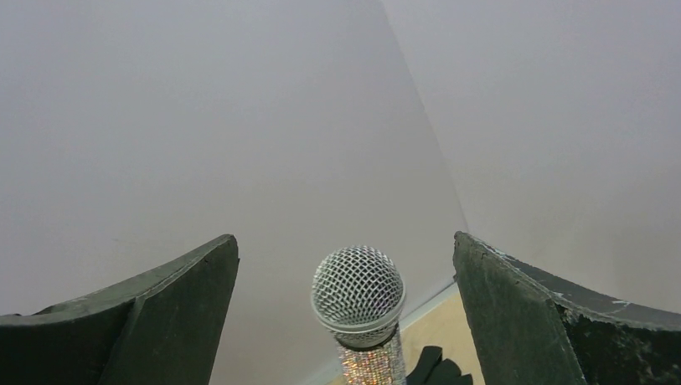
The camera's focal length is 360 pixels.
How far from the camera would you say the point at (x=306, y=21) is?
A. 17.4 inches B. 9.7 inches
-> A
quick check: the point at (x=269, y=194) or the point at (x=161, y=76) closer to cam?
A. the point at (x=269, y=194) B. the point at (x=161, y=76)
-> B
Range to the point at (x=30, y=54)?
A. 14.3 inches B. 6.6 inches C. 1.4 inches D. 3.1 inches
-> A
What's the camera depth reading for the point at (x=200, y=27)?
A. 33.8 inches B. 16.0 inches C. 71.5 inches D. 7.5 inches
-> B
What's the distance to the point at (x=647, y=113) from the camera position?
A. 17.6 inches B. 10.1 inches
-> B
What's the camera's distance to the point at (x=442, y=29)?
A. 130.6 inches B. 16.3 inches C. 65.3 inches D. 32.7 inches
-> B
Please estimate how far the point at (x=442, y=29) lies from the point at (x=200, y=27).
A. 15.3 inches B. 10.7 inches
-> B
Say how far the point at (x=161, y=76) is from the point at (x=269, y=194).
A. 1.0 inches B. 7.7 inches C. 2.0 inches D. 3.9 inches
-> B
